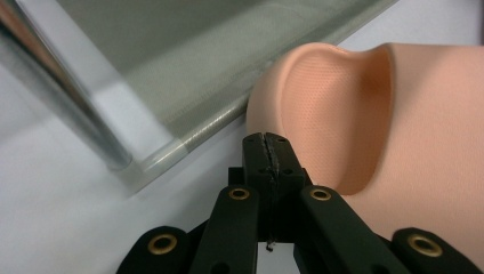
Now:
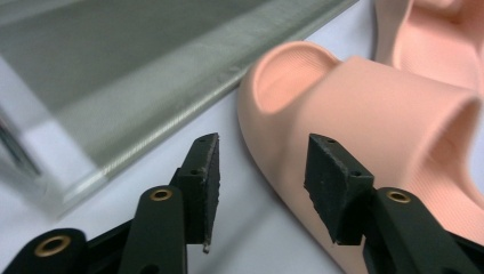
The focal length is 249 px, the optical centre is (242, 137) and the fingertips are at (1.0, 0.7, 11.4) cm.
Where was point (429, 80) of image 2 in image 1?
out of view
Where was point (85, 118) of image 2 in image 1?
[156, 81]
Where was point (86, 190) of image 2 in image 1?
[166, 160]
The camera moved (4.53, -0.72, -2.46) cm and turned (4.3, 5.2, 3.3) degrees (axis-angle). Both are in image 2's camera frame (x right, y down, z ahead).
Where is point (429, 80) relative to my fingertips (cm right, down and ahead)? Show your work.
In image 1: out of view, so can't triangulate
Depth: about 12.8 cm
Right of the camera: about 9.8 cm
Down from the camera: about -3.0 cm
From the fingertips = (right, down, depth) - fingertips = (9.8, -3.0, 12.8) - (1.0, 0.7, 11.4) = (8.8, -3.7, 1.4) cm
Would the fingertips close on that exact spot? no
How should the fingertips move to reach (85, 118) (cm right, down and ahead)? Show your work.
In image 1: (156, 81)
Lens distortion: small
Without the rotation = (156, 81) rotated by (-4.3, -5.2, -3.3) degrees = (129, 104)
Parallax in x = 129 - 85 = 44 px
Pixels from centre = 129 - 242 = -113 px
Depth = (focal length * move right - pixels from centre * move ahead) / parallax = (249 * 4.53 - (-113) * (-2.46)) / 44 = (1127.97 - 277.98) / 44 = 849.99 / 44 = 19.3 cm
Right of the camera: about -12.3 cm
Down from the camera: about -1.5 cm
From the fingertips = (right, down, depth) - fingertips = (-12.3, -1.5, 19.3) - (1.0, 0.7, 11.4) = (-13.3, -2.2, 7.9) cm
Would the fingertips close on that exact spot? no
